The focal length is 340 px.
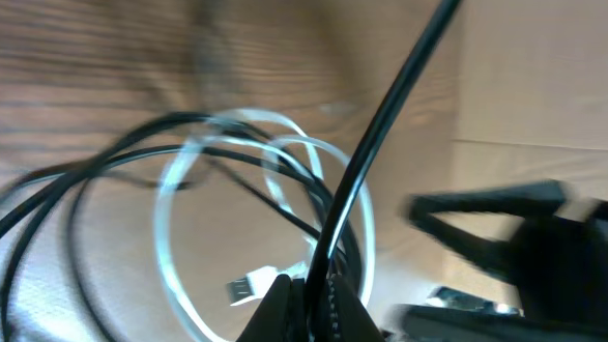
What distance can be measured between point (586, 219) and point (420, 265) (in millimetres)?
632

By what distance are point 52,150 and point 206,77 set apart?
0.413 feet

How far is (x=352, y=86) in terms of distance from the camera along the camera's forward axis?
1.501 feet

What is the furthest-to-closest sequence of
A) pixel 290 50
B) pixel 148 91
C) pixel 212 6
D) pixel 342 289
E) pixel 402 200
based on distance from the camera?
pixel 402 200
pixel 290 50
pixel 212 6
pixel 148 91
pixel 342 289

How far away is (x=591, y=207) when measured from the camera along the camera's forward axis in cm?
17.0

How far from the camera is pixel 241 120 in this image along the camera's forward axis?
1.060 ft

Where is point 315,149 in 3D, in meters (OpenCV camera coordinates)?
(0.014, -0.026, 0.414)

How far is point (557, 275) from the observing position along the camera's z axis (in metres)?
0.17

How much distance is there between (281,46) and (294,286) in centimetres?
30.7

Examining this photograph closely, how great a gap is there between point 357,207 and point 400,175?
15.0 centimetres

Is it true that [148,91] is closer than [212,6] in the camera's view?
Yes

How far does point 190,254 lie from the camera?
29.8 cm

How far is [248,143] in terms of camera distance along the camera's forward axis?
13.08 inches

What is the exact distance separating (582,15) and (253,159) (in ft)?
2.36

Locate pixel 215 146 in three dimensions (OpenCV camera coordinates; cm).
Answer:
(-7.9, -2.2, 30.4)

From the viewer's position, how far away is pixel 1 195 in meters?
0.20

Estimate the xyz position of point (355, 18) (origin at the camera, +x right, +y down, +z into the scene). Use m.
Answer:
(0.069, -0.202, 0.444)

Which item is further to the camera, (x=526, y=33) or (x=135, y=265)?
(x=526, y=33)

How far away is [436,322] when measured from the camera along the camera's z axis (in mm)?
127

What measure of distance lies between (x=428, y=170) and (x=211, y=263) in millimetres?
543

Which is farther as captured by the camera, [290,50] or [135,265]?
[290,50]

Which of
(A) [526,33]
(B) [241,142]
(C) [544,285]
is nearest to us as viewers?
(C) [544,285]

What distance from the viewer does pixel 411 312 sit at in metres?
0.13
